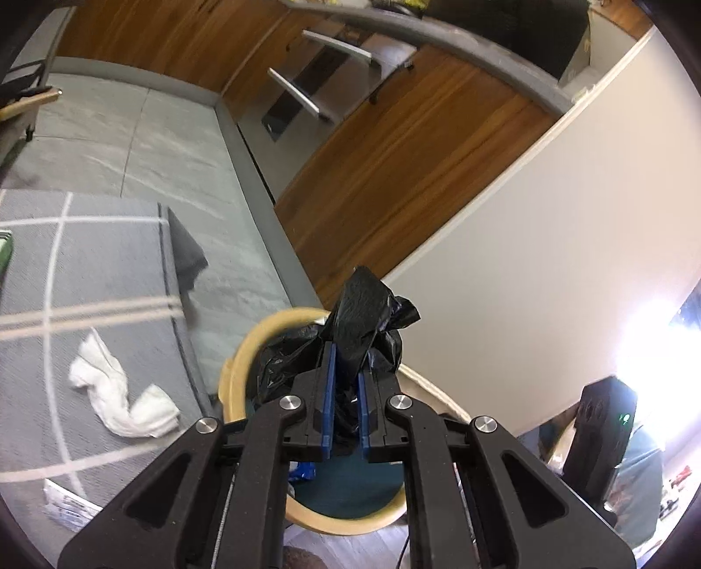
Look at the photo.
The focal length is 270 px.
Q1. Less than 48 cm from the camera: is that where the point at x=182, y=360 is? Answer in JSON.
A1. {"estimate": true}

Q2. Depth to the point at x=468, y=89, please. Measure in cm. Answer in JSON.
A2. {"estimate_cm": 40.2}

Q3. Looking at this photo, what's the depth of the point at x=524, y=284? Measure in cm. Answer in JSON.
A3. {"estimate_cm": 28.5}

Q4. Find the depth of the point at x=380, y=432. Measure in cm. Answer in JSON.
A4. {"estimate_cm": 6.8}

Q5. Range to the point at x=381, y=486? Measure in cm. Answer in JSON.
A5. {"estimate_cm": 25.2}

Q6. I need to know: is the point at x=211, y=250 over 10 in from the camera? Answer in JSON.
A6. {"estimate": true}

